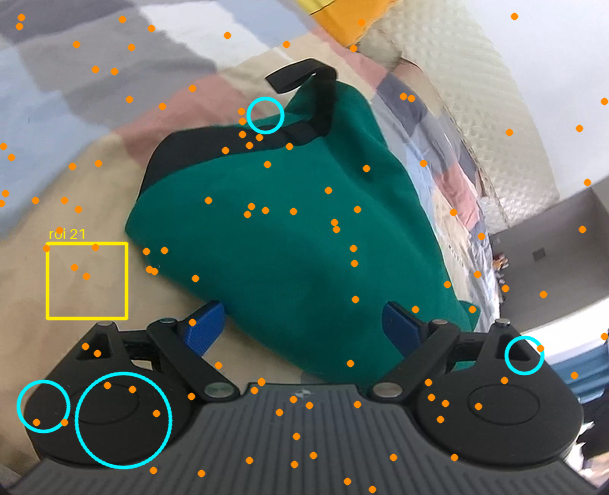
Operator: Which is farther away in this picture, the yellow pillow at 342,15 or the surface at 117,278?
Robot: I'd go with the yellow pillow at 342,15.
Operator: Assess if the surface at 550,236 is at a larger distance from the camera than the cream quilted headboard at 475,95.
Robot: Yes.
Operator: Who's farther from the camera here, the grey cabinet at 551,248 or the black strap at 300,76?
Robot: I think the grey cabinet.
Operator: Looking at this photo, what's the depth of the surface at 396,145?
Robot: 69.0 centimetres, roughly.
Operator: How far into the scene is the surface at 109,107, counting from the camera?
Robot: That's 19.3 centimetres.
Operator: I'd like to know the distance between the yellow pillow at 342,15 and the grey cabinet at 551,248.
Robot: Somewhere around 170.6 centimetres.
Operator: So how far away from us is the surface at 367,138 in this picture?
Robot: That's 30.1 centimetres.
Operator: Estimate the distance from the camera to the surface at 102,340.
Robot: Maybe 7.8 centimetres.
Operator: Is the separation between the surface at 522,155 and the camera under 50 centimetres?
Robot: No.
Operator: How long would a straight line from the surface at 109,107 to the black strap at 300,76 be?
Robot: Estimated: 21.6 centimetres.
